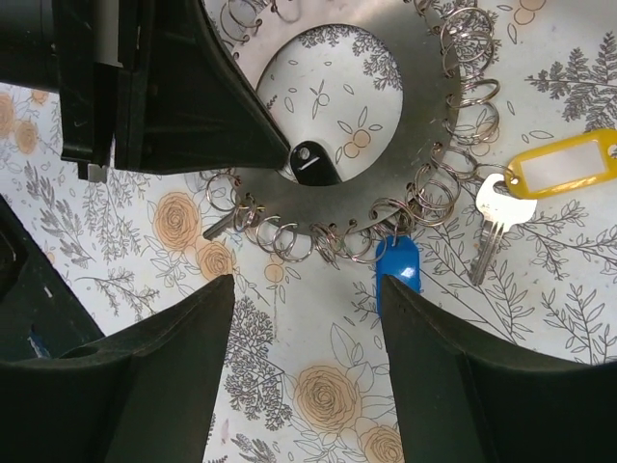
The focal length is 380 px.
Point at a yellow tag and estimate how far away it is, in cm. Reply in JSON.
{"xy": [581, 161], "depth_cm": 16.1}
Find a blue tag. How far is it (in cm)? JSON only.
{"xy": [399, 262], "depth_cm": 19.0}
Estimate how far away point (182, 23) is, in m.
0.137
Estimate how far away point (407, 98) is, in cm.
18.9
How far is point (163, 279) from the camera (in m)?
0.260
